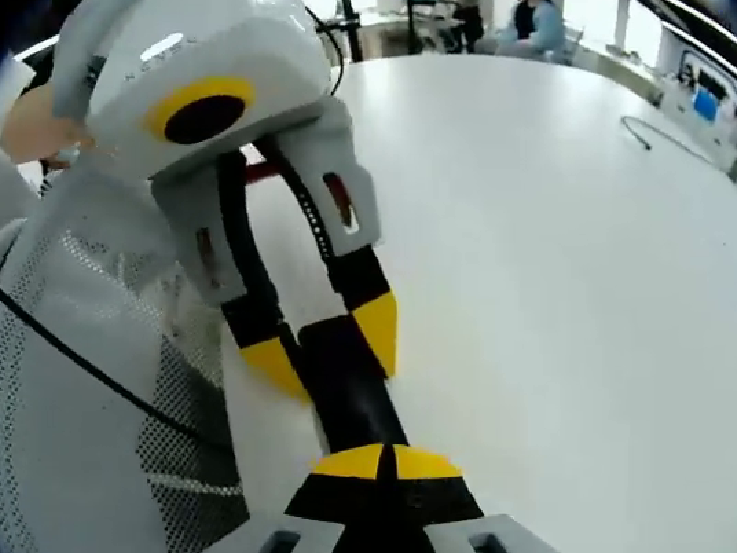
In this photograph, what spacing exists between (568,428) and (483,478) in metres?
0.058

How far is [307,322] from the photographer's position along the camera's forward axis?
7.09 inches

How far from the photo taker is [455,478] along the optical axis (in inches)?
2.75

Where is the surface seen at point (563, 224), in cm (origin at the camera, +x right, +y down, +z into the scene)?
(15.9, -4.7, 20.1)

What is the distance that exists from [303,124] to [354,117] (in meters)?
0.280

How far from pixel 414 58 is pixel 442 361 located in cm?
67.0

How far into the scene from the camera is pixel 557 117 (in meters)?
0.319

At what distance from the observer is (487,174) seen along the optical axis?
0.798 ft

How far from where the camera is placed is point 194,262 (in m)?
0.111

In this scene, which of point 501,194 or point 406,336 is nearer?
point 406,336

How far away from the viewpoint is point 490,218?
21.1 centimetres

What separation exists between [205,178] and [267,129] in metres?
0.032

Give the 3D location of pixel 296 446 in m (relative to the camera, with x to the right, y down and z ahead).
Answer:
(-0.041, 0.092, 0.137)

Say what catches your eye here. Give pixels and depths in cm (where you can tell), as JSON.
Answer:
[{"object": "remote", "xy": [348, 411], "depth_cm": 13.2}, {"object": "thin cable", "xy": [627, 120]}]

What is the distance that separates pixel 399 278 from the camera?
0.622ft

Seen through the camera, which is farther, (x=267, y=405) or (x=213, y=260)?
(x=267, y=405)

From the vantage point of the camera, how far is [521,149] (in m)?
0.267

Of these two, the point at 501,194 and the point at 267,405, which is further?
the point at 501,194
